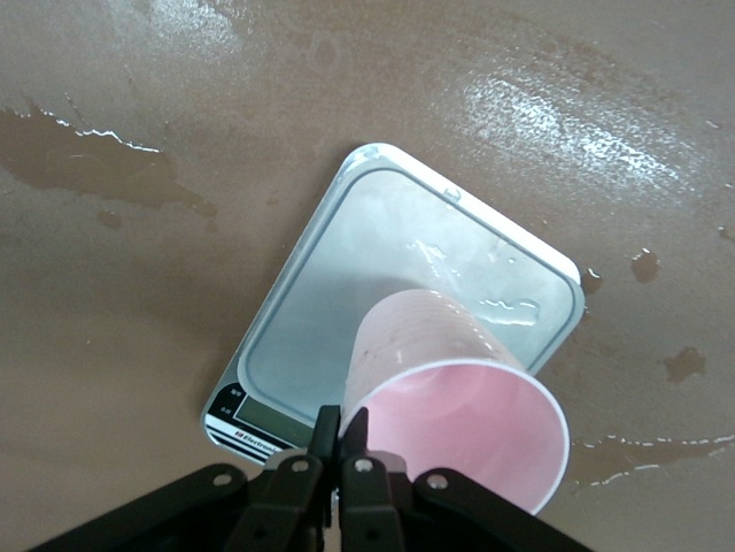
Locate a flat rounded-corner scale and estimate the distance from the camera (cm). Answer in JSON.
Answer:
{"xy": [345, 276], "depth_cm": 21.9}

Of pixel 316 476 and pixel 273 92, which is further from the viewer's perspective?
pixel 273 92

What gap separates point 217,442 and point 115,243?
131 mm

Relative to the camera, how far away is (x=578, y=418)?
29.6 cm

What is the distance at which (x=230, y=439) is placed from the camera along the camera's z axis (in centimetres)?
26.8

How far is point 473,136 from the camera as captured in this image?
237 millimetres

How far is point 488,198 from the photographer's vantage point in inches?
9.74

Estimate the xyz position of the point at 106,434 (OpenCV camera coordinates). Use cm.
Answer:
(-17.4, 10.1, 29.0)

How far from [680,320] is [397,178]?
0.206 metres

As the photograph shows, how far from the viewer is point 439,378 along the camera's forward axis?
22.7 centimetres

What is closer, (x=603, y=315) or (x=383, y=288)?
(x=383, y=288)

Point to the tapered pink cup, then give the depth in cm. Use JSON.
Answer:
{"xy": [459, 404], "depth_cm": 20.9}

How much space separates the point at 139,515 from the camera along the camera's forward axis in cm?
9.6

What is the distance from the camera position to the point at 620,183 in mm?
247

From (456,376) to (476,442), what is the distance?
0.128ft

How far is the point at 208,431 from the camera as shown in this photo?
26.6 centimetres

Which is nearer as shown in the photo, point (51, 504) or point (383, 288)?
point (383, 288)

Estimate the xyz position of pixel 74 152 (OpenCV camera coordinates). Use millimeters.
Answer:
(-158, -68, 235)

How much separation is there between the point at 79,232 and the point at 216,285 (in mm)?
80
